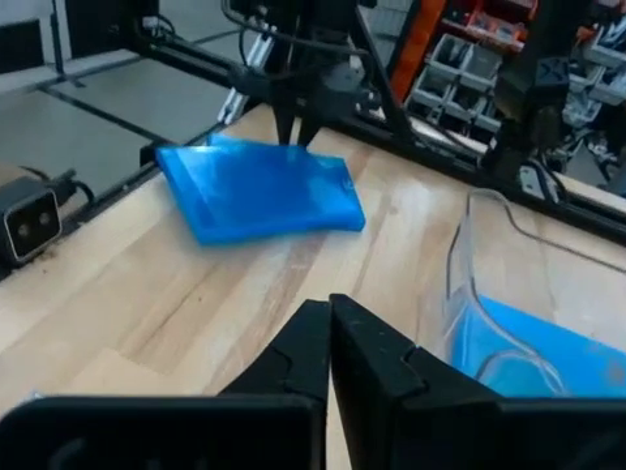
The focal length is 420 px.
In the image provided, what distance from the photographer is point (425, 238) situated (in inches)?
18.61

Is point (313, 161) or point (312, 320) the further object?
point (313, 161)

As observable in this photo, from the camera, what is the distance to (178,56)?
0.655 metres

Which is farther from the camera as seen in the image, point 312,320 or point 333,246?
point 333,246

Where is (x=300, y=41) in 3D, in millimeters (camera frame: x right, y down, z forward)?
(-13, -195, 425)

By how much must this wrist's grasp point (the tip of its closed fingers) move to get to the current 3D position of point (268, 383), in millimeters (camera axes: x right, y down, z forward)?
(-11, 2, -48)

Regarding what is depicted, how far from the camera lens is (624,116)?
1.959m

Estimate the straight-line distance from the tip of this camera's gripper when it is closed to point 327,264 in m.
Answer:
0.284

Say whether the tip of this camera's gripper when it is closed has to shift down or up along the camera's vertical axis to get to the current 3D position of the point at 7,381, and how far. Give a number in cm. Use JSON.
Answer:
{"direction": "down", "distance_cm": 6.5}

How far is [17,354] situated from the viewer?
244mm

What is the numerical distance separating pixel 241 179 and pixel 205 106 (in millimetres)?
2286

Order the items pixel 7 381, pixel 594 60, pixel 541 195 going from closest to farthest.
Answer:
1. pixel 7 381
2. pixel 541 195
3. pixel 594 60

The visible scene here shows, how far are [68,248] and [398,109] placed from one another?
1.508 ft

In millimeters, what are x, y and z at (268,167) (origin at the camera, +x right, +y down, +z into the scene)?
(-49, -72, 450)

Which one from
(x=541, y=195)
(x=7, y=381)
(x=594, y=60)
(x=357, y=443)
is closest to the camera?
(x=357, y=443)

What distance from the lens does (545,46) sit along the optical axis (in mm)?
506

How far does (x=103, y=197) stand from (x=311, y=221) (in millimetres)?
196

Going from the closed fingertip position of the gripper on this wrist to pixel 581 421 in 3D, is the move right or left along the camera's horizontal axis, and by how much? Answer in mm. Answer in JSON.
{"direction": "right", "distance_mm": 18}

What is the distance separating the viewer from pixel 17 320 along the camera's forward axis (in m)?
0.261

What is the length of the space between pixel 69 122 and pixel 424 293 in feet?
7.037

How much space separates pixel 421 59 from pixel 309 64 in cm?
191.2

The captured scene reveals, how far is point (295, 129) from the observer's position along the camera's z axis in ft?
1.804

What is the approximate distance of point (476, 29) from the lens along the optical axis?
188.1 centimetres

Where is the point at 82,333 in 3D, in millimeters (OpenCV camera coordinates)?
(-152, 65, 267)

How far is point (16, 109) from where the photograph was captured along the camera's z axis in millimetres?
1960

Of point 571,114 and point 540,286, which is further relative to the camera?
point 571,114

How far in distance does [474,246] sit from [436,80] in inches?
72.26
